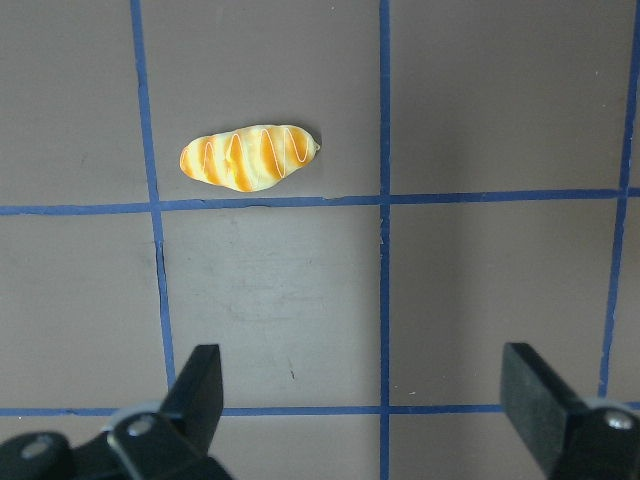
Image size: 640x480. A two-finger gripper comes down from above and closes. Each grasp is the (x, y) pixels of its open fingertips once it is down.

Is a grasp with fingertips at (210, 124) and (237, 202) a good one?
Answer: Yes

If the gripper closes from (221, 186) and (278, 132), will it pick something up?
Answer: No

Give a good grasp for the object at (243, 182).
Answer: [[241, 117], [260, 200]]

